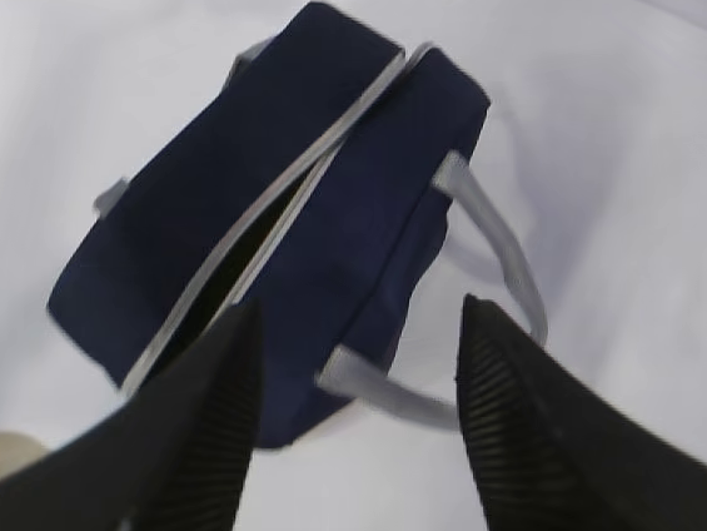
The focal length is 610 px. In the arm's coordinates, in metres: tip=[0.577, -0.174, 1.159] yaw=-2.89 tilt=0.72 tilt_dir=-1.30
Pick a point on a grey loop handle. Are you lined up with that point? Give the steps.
Grey loop handle: at (349, 375)
Going straight down, the gripper lands at: (358, 372)
Error right in the image ≈ -0.004 m
Error up in the image ≈ -0.001 m
Image right, in the arm's axes = (cos(yaw), sin(yaw)) = (cos(-2.89), sin(-2.89)) = (-0.969, -0.249)
Image up, in the arm's axes = (-sin(yaw), cos(yaw)) = (0.249, -0.969)
Move = error right × image right + error up × image up = -0.004 × (-0.969, -0.249) + (-0.001) × (0.249, -0.969) = (0.004, 0.002) m
New position = tip + move = (0.577, -0.174) + (0.004, 0.002) = (0.581, -0.172) m
Length of the move = √(0.004² + 0.002²) = 0.004 m
Lined up (within 0.02 m)? 0.004 < 0.02, so yes
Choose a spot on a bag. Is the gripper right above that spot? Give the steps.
Bag: at (299, 198)
Going straight down, the gripper lands at: (358, 372)
Error right in the image ≈ -0.026 m
Error up in the image ≈ 0.076 m
Image right, in the arm's axes = (cos(yaw), sin(yaw)) = (cos(-2.89), sin(-2.89)) = (-0.969, -0.249)
Image up, in the arm's axes = (-sin(yaw), cos(yaw)) = (0.249, -0.969)
Move = error right × image right + error up × image up = -0.026 × (-0.969, -0.249) + 0.076 × (0.249, -0.969) = (0.044, -0.067) m
New position = tip + move = (0.577, -0.174) + (0.044, -0.067) = (0.621, -0.241) m
Length of the move = √(0.044² + (-0.067)²) = 0.080 m
Lined up (within 0.02 m)? 0.080 ≥ 0.02, so no
